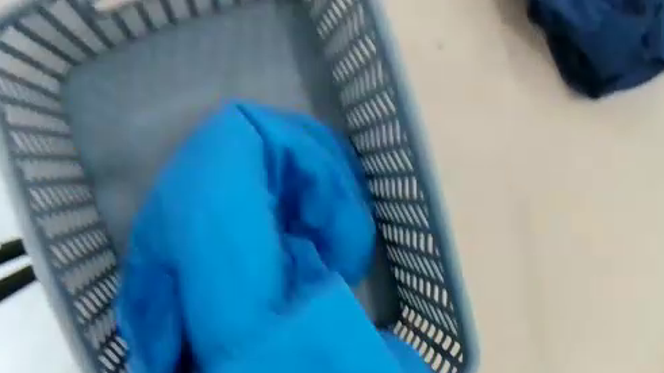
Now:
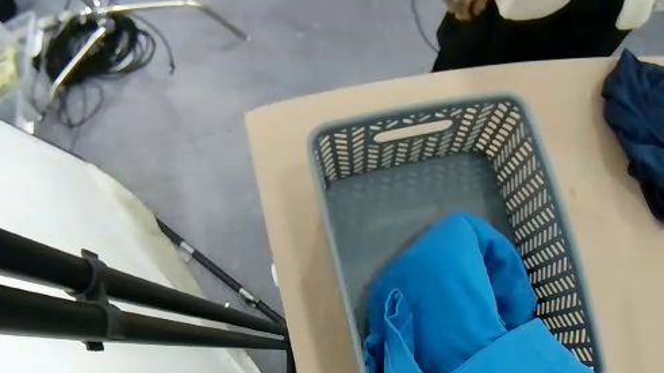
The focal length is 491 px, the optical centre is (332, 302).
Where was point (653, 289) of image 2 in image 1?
[561, 185]
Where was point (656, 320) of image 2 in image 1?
[562, 227]
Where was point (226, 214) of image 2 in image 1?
hidden
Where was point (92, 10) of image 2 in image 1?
out of view
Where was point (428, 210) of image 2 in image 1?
[208, 92]
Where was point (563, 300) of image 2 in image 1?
[414, 233]
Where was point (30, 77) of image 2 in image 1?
out of view
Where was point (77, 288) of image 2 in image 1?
out of view
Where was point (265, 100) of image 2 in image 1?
out of view
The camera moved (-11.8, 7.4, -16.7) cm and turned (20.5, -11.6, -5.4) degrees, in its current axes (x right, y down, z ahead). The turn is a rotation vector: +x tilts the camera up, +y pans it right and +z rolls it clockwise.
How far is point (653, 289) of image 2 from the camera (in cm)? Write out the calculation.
In image 1: (561, 185)
Lens distortion: too large to triangulate
Estimated depth ≈ 53.5 cm
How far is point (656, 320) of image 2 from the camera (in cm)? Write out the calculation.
In image 1: (562, 227)
Lens distortion: too large to triangulate
Estimated depth ≈ 53.1 cm
